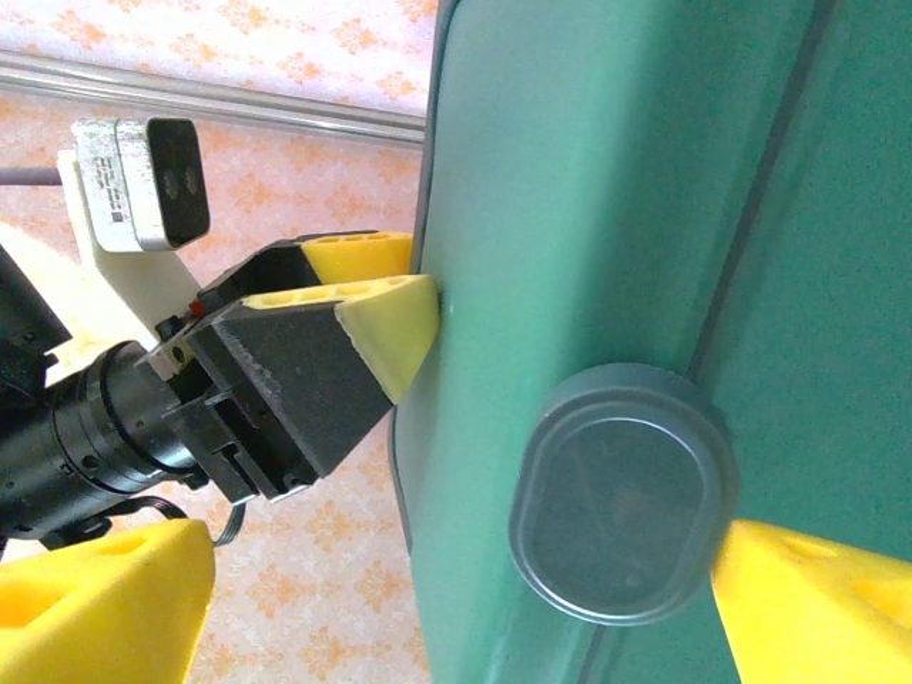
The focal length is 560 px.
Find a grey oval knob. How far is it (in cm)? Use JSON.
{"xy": [620, 493], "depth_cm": 9.3}
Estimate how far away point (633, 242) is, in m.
0.094
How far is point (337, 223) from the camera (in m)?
0.764
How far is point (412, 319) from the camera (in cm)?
17.7
